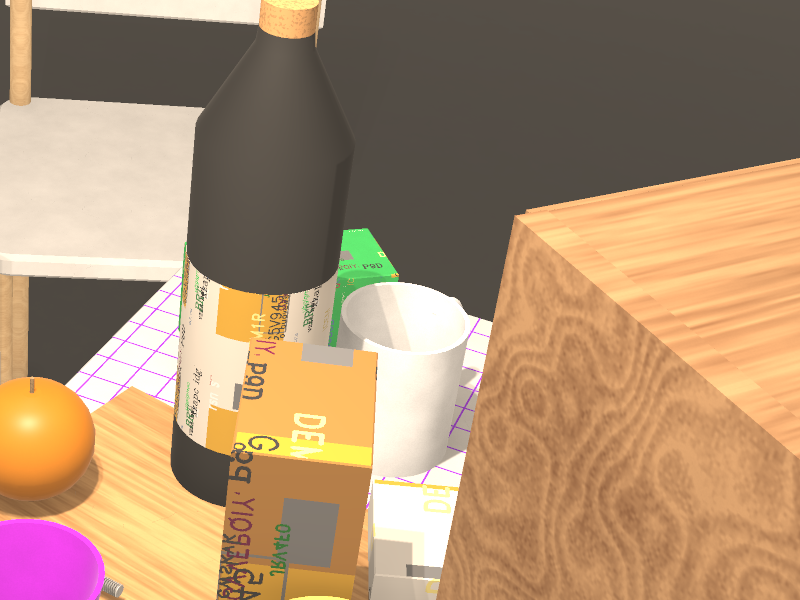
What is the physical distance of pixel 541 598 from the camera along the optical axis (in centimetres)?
72.9

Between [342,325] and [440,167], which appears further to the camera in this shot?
[440,167]

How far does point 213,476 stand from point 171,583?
77mm

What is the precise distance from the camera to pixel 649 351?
628mm

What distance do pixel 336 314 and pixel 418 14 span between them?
2.818 metres

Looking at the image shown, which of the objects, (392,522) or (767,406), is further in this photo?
(392,522)

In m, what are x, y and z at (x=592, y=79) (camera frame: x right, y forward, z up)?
(0.446, 3.595, 0.511)

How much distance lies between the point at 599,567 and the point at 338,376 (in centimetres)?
16.6

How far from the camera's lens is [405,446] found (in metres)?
0.973

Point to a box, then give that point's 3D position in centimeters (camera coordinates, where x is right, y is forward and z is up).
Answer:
[407, 538], at (0.4, 89.6, -13.8)

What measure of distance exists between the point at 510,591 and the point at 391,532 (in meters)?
0.159

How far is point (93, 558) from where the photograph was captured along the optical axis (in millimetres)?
780

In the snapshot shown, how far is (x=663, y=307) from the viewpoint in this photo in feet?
2.107

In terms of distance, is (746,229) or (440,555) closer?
(746,229)

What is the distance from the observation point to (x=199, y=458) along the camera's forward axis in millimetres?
926

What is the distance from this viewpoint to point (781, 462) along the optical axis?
574 mm

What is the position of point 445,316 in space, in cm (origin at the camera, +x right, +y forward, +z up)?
(2.9, 99.8, -1.1)

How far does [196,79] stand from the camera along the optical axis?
3304mm
